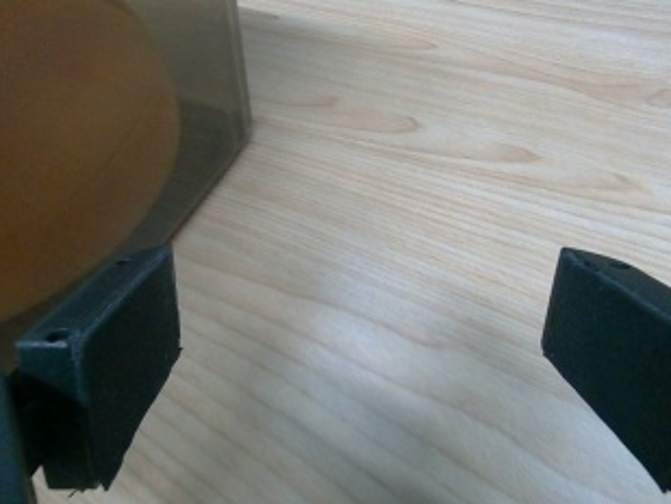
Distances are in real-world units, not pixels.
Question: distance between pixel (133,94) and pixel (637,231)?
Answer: Straight line: 17.2 cm.

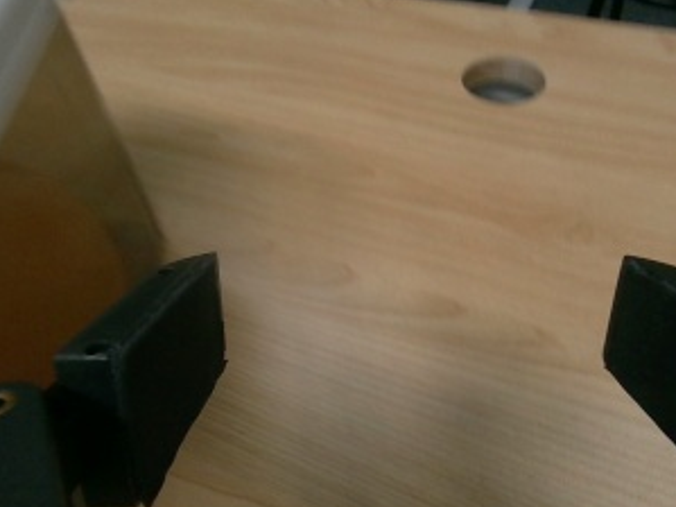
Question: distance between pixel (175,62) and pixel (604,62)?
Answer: Straight line: 28.0 cm.

